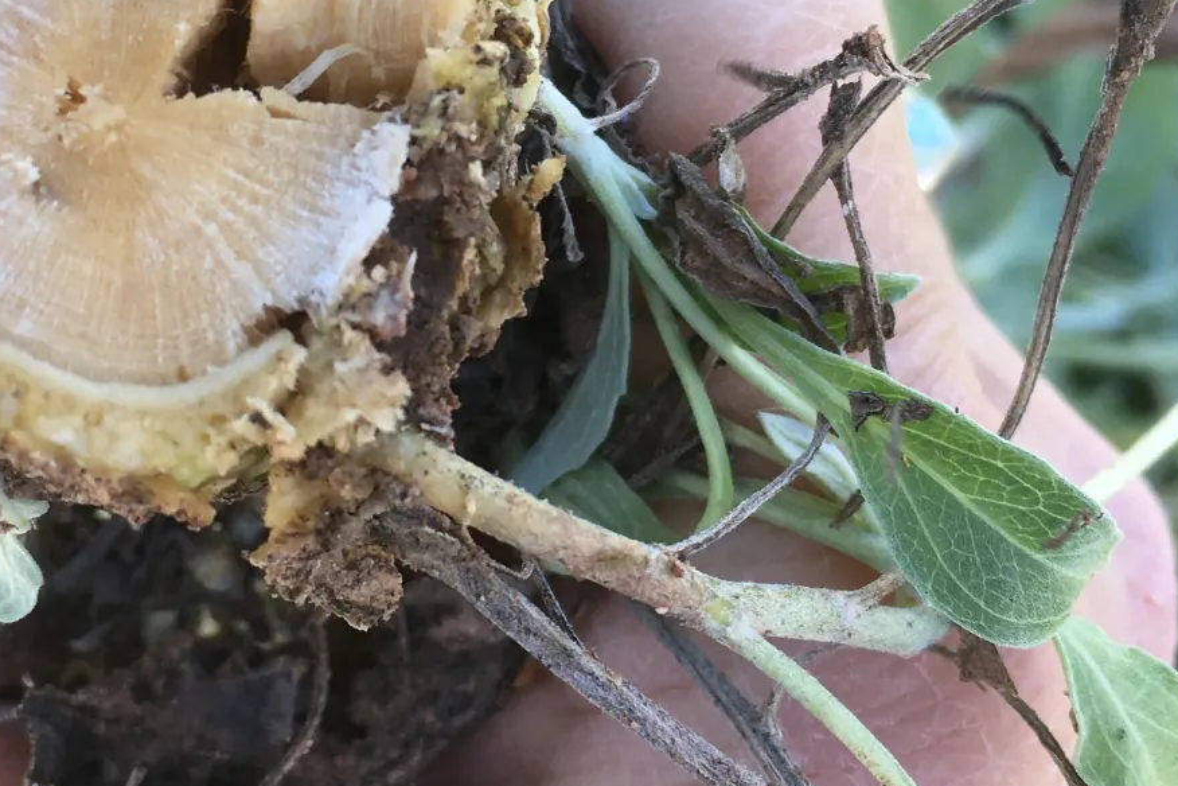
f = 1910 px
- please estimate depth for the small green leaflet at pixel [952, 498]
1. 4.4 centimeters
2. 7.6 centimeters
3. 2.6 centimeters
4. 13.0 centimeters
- 4.
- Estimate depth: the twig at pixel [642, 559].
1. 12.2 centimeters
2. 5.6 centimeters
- 1.
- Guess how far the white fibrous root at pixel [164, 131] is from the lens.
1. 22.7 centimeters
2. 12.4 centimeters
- 2.
